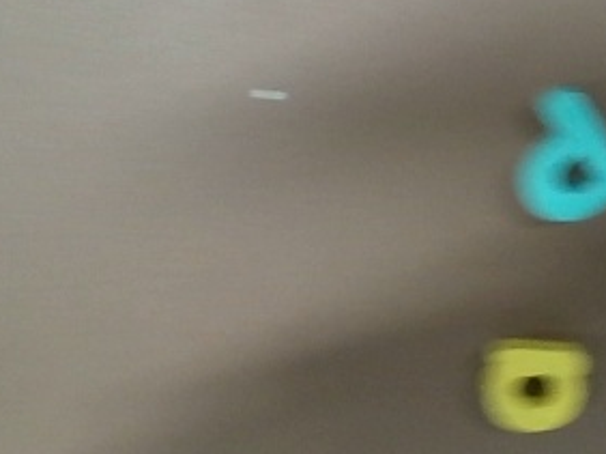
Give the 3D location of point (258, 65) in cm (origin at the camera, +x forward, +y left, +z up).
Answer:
(21.3, 1.1, 4.1)

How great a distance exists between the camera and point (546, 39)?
20.5 cm

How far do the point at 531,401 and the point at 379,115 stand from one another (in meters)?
0.090

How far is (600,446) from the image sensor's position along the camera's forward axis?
0.764 ft

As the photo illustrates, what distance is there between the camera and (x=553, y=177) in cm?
20.7

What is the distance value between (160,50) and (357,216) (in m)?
0.066

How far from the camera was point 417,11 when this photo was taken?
0.676 ft

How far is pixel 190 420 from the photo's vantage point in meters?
0.241

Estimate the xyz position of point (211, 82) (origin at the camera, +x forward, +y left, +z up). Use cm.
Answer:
(21.6, 2.3, 3.7)

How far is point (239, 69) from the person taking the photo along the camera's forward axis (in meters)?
0.214

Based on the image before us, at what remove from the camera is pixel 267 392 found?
23.7cm

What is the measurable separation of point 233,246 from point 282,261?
1.4cm

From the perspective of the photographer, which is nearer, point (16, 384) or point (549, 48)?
point (549, 48)

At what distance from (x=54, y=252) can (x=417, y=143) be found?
10.1 cm

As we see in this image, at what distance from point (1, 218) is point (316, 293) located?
86mm

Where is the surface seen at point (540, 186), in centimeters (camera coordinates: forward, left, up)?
(20.8, -6.1, 1.0)

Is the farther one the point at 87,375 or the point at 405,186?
the point at 87,375

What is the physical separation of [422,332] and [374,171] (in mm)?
47

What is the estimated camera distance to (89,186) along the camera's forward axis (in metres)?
0.226

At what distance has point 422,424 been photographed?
0.236 metres
